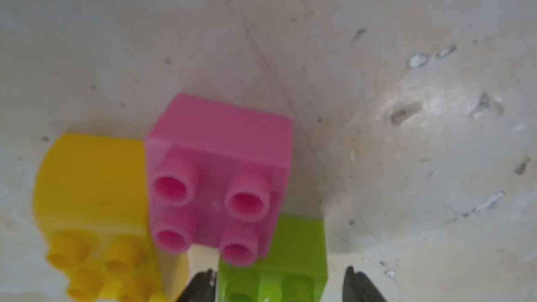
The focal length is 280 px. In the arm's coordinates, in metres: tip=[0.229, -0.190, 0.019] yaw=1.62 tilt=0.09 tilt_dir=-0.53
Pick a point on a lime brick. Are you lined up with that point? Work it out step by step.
Lime brick: pixel (274, 273)
Where the gripper would land: (272, 281)
Error right in the image ≈ 0.001 m
Error up in the image ≈ 0.018 m
Image right, in the arm's axes = (cos(yaw), sin(yaw)) = (cos(1.62), sin(1.62)) = (-0.049, 0.999)
Image up, in the arm's axes = (-sin(yaw), cos(yaw)) = (-0.999, -0.049)
Move = error right · image right + error up · image up = 0.001 · (-0.049, 0.999) + 0.018 · (-0.999, -0.049) = (-0.018, 0.000) m
Goal = tip + move = (0.229, -0.190) + (-0.018, 0.000) = (0.211, -0.190) m
Length of the move = √((-0.018)² + 0.000²) = 0.018 m
Lined up (within 0.02 m)? 0.018 < 0.02, so yes
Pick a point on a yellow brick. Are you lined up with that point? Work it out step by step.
Yellow brick: pixel (93, 198)
Where the gripper would land: (272, 281)
Error right in the image ≈ -0.047 m
Error up in the image ≈ 0.037 m
Image right, in the arm's axes = (cos(yaw), sin(yaw)) = (cos(1.62), sin(1.62)) = (-0.049, 0.999)
Image up, in the arm's axes = (-sin(yaw), cos(yaw)) = (-0.999, -0.049)
Move = error right · image right + error up · image up = -0.047 · (-0.049, 0.999) + 0.037 · (-0.999, -0.049) = (-0.035, -0.049) m
Goal = tip + move = (0.229, -0.190) + (-0.035, -0.049) = (0.194, -0.239) m
Length of the move = √((-0.035)² + (-0.049)²) = 0.060 m
Lined up (within 0.02 m)? 0.060 ≥ 0.02, so no
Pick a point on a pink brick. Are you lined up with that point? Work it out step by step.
Pink brick: pixel (216, 167)
Where the gripper would land: (272, 281)
Error right in the image ≈ -0.011 m
Error up in the image ≈ 0.053 m
Image right, in the arm's axes = (cos(yaw), sin(yaw)) = (cos(1.62), sin(1.62)) = (-0.049, 0.999)
Image up, in the arm's axes = (-sin(yaw), cos(yaw)) = (-0.999, -0.049)
Move = error right · image right + error up · image up = -0.011 · (-0.049, 0.999) + 0.053 · (-0.999, -0.049) = (-0.052, -0.014) m
Goal = tip + move = (0.229, -0.190) + (-0.052, -0.014) = (0.177, -0.204) m
Length of the move = √((-0.052)² + (-0.014)²) = 0.054 m
Lined up (within 0.02 m)? 0.054 ≥ 0.02, so no
